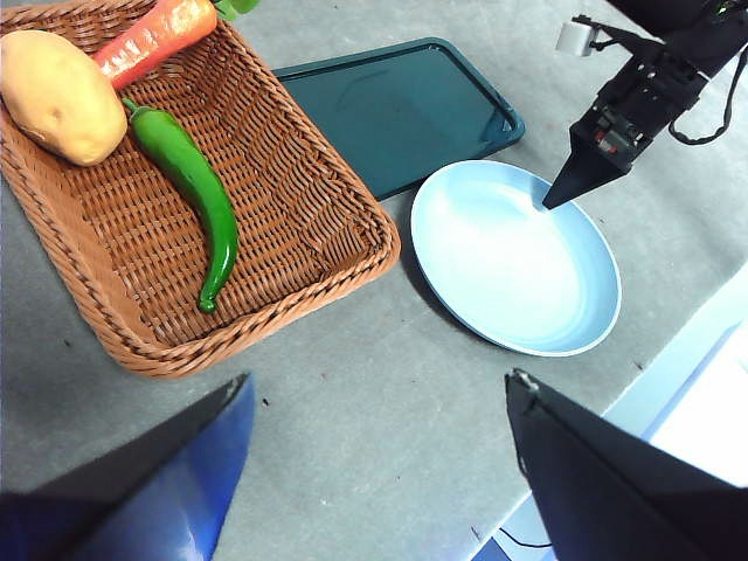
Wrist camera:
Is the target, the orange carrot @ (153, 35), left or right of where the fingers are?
left
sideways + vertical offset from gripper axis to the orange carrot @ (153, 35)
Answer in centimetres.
It's 16.8 centimetres left and 10.4 centimetres up.
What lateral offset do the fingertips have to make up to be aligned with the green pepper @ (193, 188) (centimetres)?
Probably 13.0 centimetres left.
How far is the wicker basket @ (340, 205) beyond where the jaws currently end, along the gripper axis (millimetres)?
264 millimetres more.
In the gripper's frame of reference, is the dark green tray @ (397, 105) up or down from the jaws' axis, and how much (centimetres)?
It's 5.0 centimetres up.
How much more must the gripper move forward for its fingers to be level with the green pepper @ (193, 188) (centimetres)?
25.1 centimetres.
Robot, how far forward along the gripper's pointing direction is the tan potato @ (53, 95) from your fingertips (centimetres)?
Around 23.4 centimetres to go.
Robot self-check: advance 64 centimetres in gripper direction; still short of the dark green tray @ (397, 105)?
no
